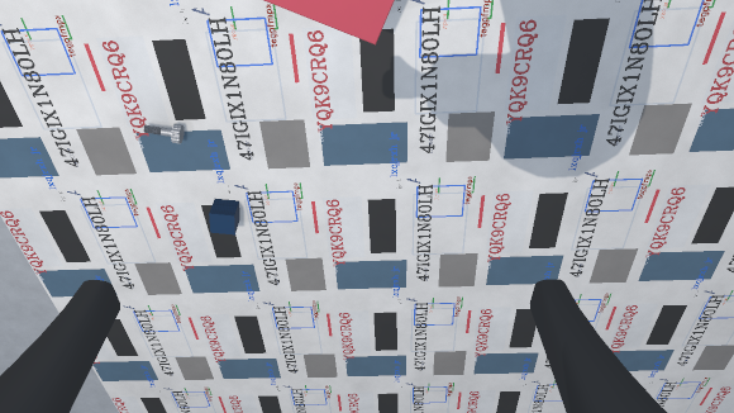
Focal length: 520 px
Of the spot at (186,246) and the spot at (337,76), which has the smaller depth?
spot at (337,76)
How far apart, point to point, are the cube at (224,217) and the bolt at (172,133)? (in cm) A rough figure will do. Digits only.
10
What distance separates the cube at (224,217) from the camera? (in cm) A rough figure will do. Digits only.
55
